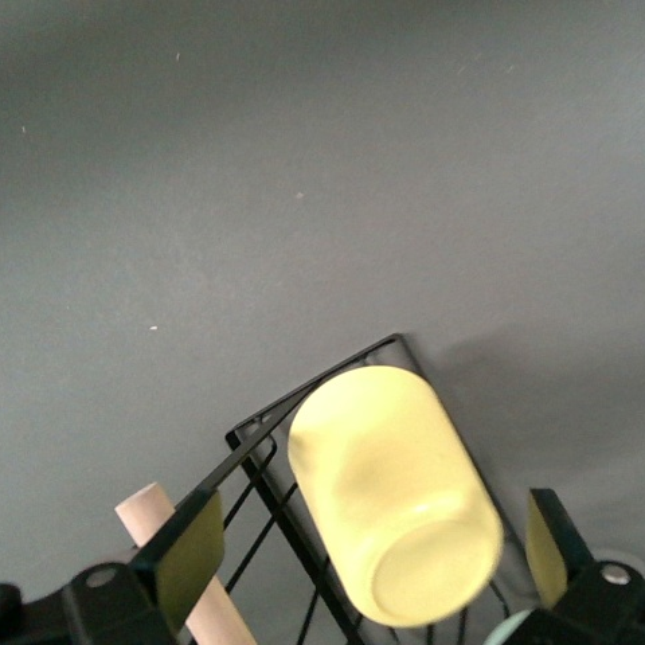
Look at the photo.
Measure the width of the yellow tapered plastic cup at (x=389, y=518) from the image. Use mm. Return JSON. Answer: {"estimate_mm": 62}
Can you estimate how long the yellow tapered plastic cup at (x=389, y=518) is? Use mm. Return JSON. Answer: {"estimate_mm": 98}
